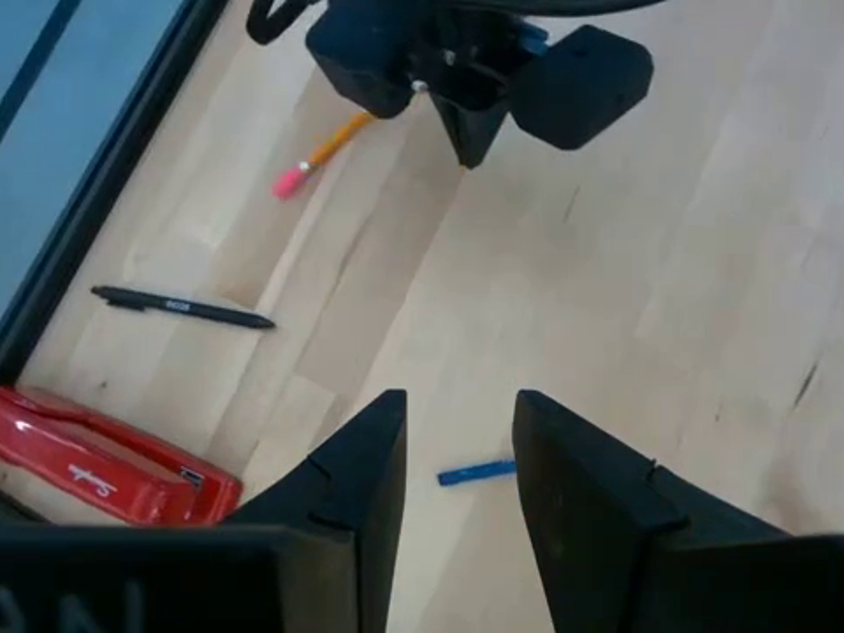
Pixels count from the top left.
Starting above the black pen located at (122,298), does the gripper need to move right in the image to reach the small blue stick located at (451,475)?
yes
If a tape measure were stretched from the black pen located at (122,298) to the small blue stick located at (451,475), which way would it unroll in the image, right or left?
right
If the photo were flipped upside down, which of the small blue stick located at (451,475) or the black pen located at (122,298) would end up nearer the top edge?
the small blue stick
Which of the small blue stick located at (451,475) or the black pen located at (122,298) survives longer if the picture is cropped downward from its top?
the small blue stick
